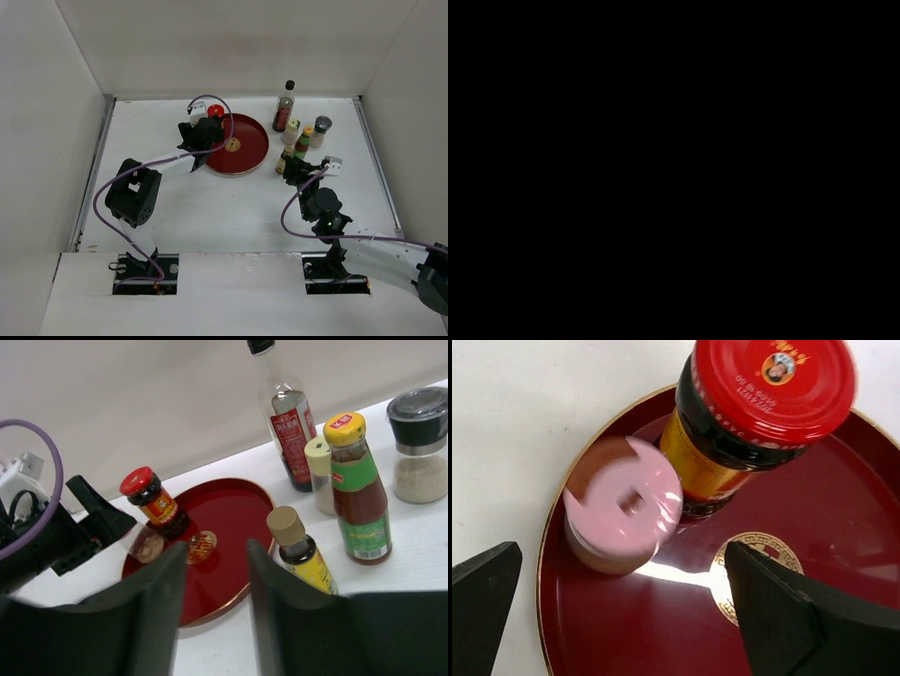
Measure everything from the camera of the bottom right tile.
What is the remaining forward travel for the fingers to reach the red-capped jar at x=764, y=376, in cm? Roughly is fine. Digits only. 4
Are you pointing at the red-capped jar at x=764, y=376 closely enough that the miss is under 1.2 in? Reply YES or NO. NO.
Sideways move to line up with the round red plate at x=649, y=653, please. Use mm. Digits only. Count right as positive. +15
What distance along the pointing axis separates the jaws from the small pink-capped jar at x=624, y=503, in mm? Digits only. 11
